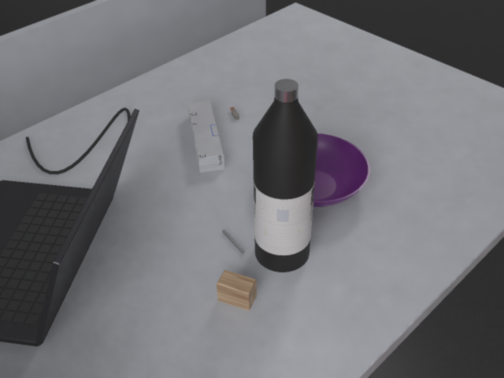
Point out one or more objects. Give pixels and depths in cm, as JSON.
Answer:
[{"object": "block", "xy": [236, 290], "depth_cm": 85.2}, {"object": "laptop", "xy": [40, 239], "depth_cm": 97.0}]

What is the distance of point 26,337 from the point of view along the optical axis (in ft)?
2.73

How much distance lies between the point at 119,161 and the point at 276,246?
275mm

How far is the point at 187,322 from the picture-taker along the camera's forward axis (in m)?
0.86

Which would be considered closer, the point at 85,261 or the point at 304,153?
the point at 304,153

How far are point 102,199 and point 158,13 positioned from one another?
734 millimetres

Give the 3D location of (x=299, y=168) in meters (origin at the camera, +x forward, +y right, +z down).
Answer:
(0.791, 0.063, -0.028)

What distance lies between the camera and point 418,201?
1040 mm

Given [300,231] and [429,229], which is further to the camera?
[429,229]

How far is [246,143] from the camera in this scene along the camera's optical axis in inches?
46.08

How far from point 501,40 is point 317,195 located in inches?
99.97

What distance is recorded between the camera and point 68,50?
1.35 meters

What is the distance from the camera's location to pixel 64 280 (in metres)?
0.82

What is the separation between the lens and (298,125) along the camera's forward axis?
30.18 inches

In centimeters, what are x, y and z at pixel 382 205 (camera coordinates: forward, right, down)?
(103.6, 22.6, 2.8)

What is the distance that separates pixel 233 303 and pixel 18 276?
1.096ft

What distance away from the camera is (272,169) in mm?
792

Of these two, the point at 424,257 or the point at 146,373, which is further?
the point at 424,257
